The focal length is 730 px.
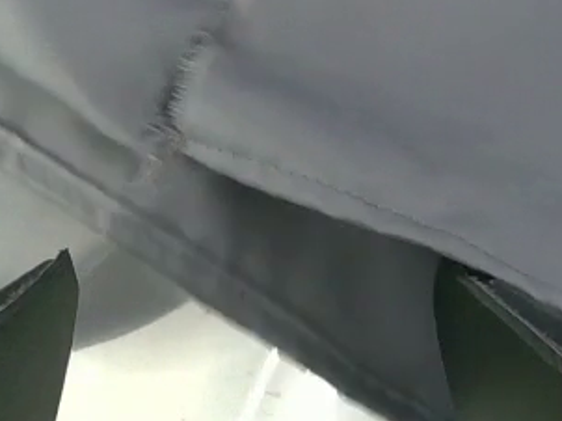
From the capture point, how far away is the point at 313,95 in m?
0.180

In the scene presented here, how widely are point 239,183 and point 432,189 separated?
0.150 ft

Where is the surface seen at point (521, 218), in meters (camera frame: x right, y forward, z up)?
(0.057, 0.173, -0.002)

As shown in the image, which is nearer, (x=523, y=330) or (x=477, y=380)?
(x=523, y=330)

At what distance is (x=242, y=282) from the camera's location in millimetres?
166

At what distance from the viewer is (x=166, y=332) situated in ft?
0.845

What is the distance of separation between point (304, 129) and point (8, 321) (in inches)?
3.45

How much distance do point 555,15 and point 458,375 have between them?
104 mm

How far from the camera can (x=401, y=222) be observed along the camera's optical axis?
0.162 m

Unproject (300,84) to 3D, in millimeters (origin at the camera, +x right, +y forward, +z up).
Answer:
(5, 180, 31)

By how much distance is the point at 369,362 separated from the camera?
0.166 m

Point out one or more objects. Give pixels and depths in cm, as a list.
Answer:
- case (229, 45): 17.8 cm

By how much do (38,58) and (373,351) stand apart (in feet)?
0.341

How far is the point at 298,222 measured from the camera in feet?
0.569

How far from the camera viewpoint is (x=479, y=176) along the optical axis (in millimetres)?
176

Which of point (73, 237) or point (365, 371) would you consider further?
point (73, 237)

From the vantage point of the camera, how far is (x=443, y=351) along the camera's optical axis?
0.147 metres

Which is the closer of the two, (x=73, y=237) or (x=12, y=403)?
(x=12, y=403)
